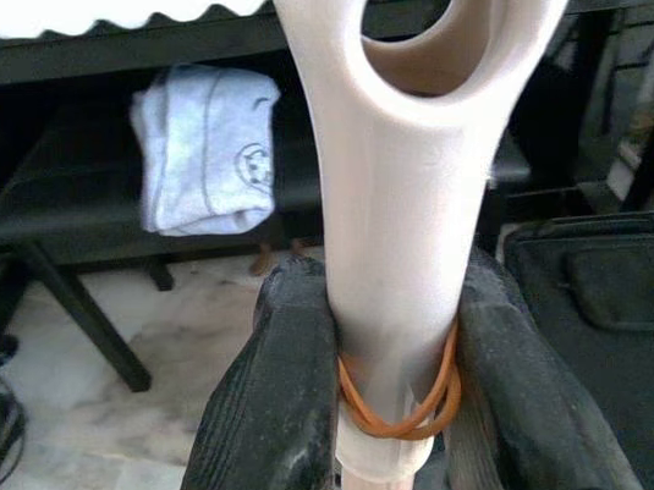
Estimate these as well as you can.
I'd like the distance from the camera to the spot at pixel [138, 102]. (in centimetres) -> 62.2 cm
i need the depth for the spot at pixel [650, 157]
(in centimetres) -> 83.6 cm
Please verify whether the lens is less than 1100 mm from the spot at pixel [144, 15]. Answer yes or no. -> yes
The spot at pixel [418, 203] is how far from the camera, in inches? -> 2.4 in
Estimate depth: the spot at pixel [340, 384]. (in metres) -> 0.080 m
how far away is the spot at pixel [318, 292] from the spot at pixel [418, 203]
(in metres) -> 0.025 m
